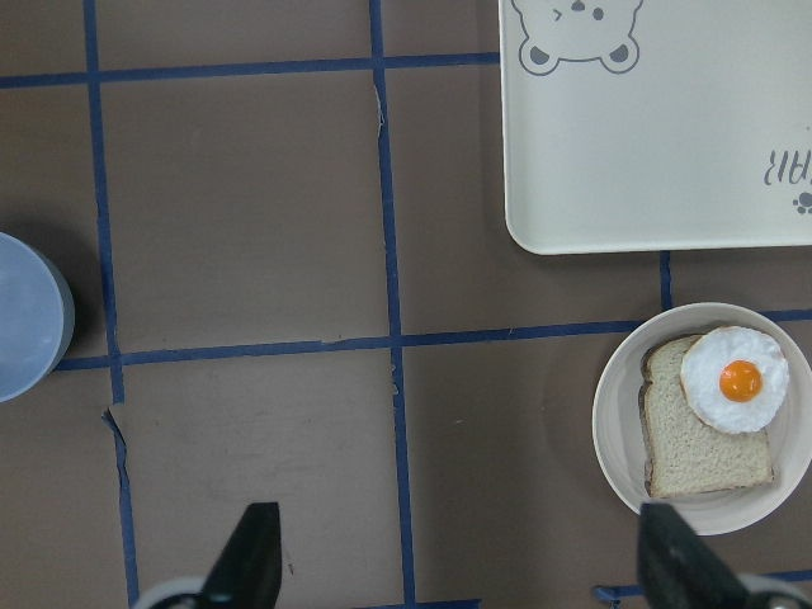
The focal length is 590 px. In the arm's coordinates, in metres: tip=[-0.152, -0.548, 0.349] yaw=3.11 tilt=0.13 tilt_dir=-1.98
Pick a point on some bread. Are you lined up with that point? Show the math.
Bread: at (694, 457)
Spot straight below the gripper: (408, 376)
Gap right in the picture ≈ 0.244 m
Gap up in the picture ≈ -0.074 m
Picture right, in the arm's axes = (cos(yaw), sin(yaw)) = (cos(3.11), sin(3.11)) = (-1.000, 0.032)
Picture up, in the arm's axes = (-sin(yaw), cos(yaw)) = (-0.032, -1.000)
Move = gap right * picture right + gap up * picture up = 0.244 * (-1.000, 0.032) + (-0.074) * (-0.032, -1.000) = (-0.242, 0.082) m
Target = tip + move = (-0.152, -0.548) + (-0.242, 0.082) = (-0.394, -0.466) m
Length of the move = sqrt((-0.242)^2 + 0.082^2) = 0.256 m
Lined up (within 0.02 m)? 0.256 >= 0.02, so no
